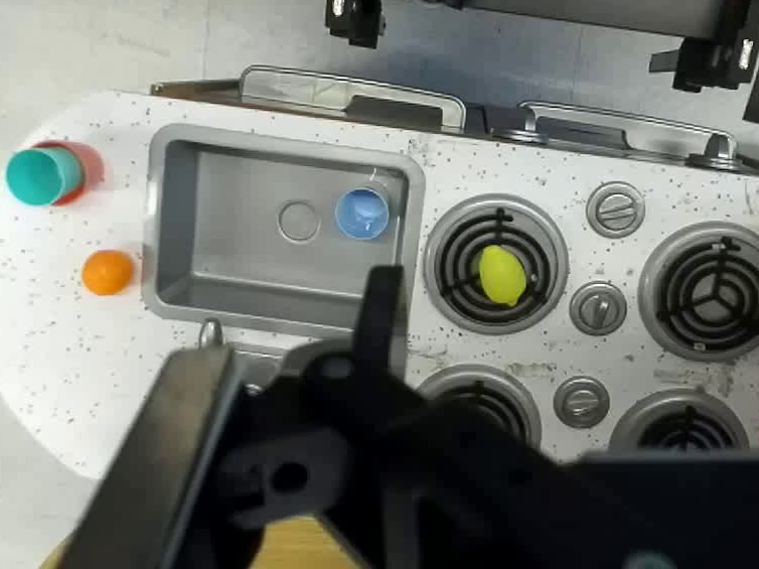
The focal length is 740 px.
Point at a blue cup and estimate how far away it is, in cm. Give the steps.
Position in the image: (361, 214)
Endpoints: (336, 214), (389, 214)
Apparent size = 389 − 336 = 53 px
Actual size ≈ 4.8 cm
Depth = focal length × actual size / apparent size = 740 × 4.8 / 53 = 67.0 cm
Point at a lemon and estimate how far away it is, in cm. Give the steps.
Position in the image: (502, 274)
Endpoints: (491, 301), (510, 251)
Apparent size = √((510 − 491)² + (301 − 251)²) = 53 px
Actual size ≈ 4.8 cm
Depth = focal length × actual size / apparent size = 740 × 4.8 / 53 = 67.0 cm
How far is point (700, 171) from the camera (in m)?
0.666
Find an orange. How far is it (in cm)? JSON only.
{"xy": [107, 272], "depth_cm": 65.3}
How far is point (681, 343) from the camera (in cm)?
68.7
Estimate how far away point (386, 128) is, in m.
0.656
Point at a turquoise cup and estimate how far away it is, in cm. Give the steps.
Position in the image: (42, 176)
Endpoints: (45, 147), (45, 205)
Apparent size = 205 − 147 = 58 px
Actual size ≈ 4.8 cm
Depth = focal length × actual size / apparent size = 740 × 4.8 / 58 = 61.2 cm
